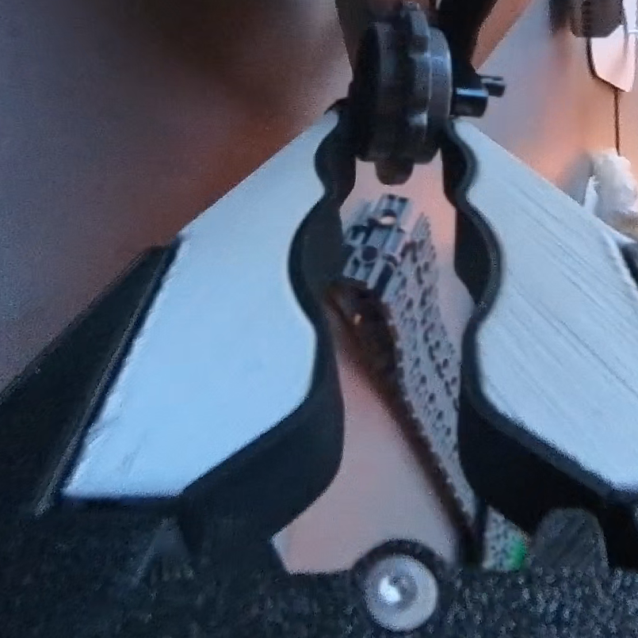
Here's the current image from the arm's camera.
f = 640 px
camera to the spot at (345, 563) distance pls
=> 235 mm
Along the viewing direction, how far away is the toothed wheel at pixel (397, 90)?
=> 119 mm
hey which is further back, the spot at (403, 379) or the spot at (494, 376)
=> The spot at (403, 379)
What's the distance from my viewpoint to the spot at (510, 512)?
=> 78 mm
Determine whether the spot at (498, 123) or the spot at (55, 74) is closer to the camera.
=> The spot at (55, 74)
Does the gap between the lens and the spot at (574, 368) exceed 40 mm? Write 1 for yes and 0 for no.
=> 1
